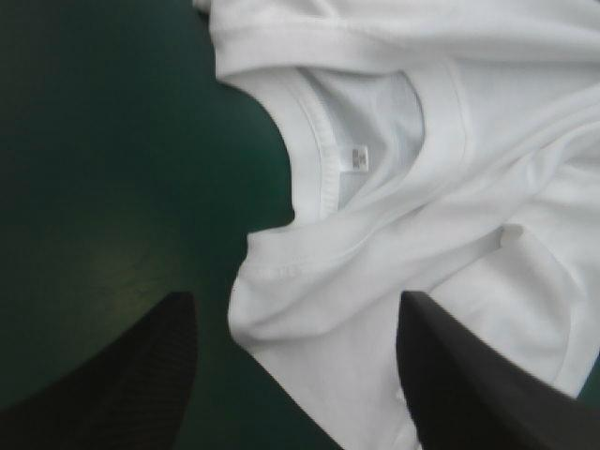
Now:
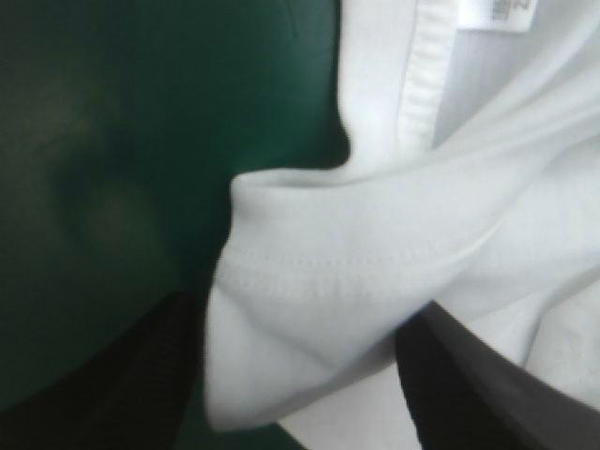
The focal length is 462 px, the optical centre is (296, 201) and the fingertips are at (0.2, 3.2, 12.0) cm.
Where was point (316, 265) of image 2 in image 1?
[279, 262]
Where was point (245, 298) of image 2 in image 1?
[250, 279]
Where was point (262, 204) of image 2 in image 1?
[257, 241]
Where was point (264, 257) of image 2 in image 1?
[259, 261]
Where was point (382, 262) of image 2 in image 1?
[306, 257]
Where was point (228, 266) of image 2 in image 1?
[244, 268]
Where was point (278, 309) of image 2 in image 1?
[264, 281]
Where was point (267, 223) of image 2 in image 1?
[261, 249]
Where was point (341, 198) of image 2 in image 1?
[292, 235]
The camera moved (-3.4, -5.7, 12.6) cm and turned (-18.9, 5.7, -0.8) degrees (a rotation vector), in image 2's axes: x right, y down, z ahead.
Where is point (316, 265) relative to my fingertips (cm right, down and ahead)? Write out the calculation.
In image 1: (279, 262)
Lens distortion: small
Corrected for the turn = (279, 262) rotated by (18.9, -5.7, 0.8) degrees = (232, 107)
Shift in y = 107 - 265 = -158 px
Pixels from centre = 107 - 201 = -94 px
Depth = (focal length * move down - pixels from centre * move ahead) / shift = (462 * (-5.7) - (-94) * 12.6) / (-158) = (-2633.4 - (-1184.4)) / (-158) = -1449 / (-158) = 9.2 cm
Right of the camera = (x - centre x) * depth / focal length = (316 - 296) * 9.2 / 462 = 0.4 cm
Down from the camera = (y - centre y) * depth / focal length = (265 - 201) * 9.2 / 462 = 1.3 cm
Offset = (right, down, depth) - fingertips = (0.4, 1.3, 9.2) - (0.2, 3.2, 12.0) = (0.2, -1.9, -2.8) cm
Would closing now pinch that exact spot? no
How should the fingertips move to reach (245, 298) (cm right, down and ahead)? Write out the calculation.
In image 1: (250, 279)
Lens distortion: small
Corrected for the turn = (250, 279) rotated by (18.9, -5.7, 0.8) degrees = (203, 124)
Shift in y = 124 - 298 = -174 px
Pixels from centre = 124 - 201 = -77 px
Depth = (focal length * move down - pixels from centre * move ahead) / shift = (462 * (-5.7) - (-77) * 12.6) / (-174) = (-2633.4 - (-970.2)) / (-174) = -1663.2 / (-174) = 9.6 cm
Right of the camera = (x - centre x) * depth / focal length = (245 - 296) * 9.6 / 462 = -1.1 cm
Down from the camera = (y - centre y) * depth / focal length = (298 - 201) * 9.6 / 462 = 2.0 cm
Offset = (right, down, depth) - fingertips = (-1.1, 2.0, 9.6) - (0.2, 3.2, 12.0) = (-1.3, -1.2, -2.4) cm
Would closing now pinch that exact spot? no
